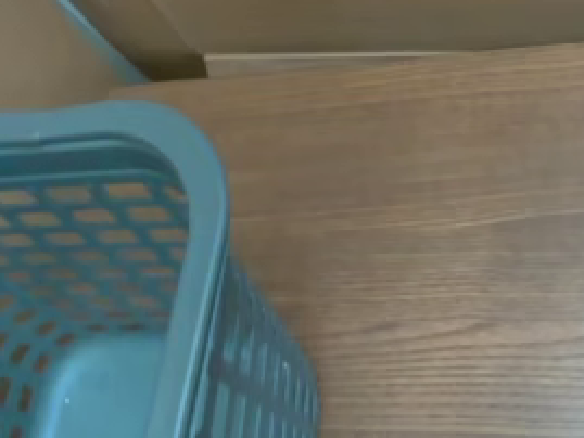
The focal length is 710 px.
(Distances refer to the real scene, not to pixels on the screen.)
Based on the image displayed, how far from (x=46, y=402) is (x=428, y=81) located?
16.72 inches

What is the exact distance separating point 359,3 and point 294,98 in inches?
4.16

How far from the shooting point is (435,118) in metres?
0.61

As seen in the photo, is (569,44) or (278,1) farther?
(278,1)

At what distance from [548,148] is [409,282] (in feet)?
0.52

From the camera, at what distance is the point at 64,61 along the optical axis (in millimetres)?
747

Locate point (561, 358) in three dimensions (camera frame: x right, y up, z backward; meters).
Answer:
(0.193, -0.100, -0.482)

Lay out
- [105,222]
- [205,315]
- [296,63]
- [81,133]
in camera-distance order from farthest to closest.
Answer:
[296,63]
[105,222]
[81,133]
[205,315]

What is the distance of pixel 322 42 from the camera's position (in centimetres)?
70.9

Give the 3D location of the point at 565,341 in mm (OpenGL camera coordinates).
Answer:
(198, -89, -486)

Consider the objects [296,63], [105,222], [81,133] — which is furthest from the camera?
[296,63]

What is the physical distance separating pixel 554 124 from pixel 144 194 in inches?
13.64

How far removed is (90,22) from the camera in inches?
30.13

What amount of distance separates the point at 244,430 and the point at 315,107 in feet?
1.23

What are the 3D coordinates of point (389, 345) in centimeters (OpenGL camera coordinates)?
(7.6, -9.7, -53.4)

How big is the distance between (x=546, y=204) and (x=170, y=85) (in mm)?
398

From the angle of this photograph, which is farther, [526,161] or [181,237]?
[526,161]

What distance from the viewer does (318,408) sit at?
0.53m

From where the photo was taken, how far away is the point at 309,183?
0.63 metres

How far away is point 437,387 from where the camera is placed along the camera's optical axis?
506 mm

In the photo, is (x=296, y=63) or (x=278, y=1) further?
(x=296, y=63)

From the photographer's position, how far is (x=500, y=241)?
538mm

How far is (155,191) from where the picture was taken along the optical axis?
0.37 metres
